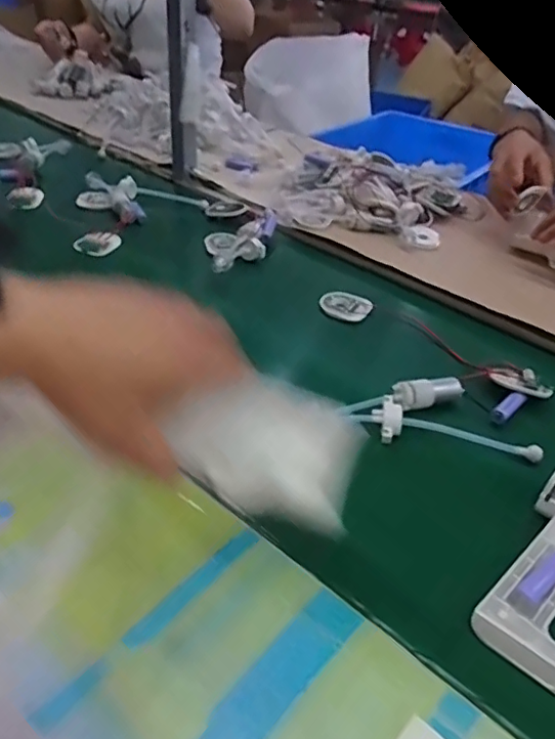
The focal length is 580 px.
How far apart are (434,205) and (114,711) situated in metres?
0.80

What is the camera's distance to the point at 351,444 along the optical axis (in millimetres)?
330

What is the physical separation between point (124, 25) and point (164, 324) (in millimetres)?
1312

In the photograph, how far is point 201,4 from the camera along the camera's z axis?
40.90 inches

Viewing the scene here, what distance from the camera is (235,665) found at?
0.34 meters

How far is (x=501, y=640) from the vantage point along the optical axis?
359 mm

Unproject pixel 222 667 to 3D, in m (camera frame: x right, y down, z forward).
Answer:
(-0.032, 0.174, 0.338)

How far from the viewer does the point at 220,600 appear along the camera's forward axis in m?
0.37

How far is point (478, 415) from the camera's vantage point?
21.36 inches

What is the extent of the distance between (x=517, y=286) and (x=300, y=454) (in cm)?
52.3

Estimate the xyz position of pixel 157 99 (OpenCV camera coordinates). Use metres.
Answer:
(-0.224, -0.502, 1.081)

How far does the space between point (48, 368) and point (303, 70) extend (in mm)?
1623

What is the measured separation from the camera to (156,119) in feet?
3.40

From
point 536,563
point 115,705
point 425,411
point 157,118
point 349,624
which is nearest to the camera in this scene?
point 115,705

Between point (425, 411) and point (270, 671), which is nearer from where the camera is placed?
point (270, 671)

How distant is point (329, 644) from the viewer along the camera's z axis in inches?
13.79

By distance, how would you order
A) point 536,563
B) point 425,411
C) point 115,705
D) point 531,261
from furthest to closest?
point 531,261 > point 425,411 > point 536,563 > point 115,705

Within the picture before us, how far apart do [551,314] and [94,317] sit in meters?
0.58

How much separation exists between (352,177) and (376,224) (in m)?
0.10

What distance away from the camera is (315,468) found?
0.32 m

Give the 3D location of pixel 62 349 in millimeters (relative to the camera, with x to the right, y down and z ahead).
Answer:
(-93, -9, 252)

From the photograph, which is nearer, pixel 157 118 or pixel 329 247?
pixel 329 247

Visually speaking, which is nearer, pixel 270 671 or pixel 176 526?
pixel 270 671
